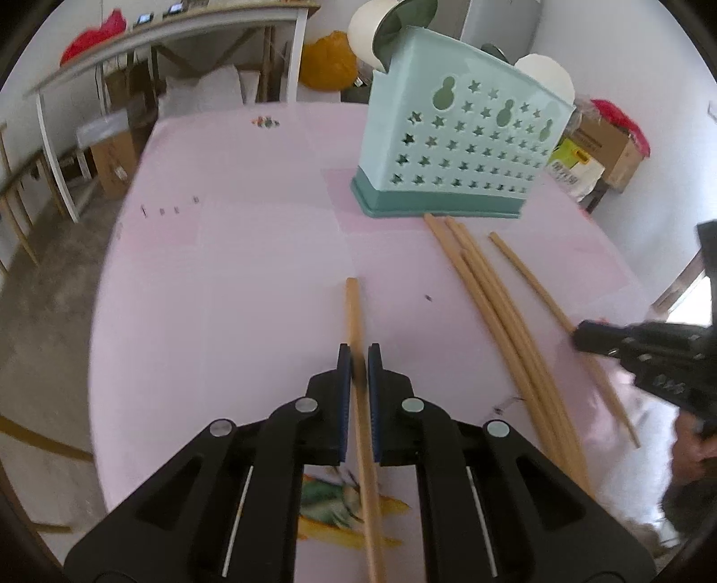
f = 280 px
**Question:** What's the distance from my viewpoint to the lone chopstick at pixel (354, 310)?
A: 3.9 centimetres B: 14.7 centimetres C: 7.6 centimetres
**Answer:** B

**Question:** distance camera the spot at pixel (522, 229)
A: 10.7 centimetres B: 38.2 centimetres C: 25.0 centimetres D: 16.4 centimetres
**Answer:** C

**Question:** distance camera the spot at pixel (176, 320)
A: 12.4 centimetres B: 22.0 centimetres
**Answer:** A

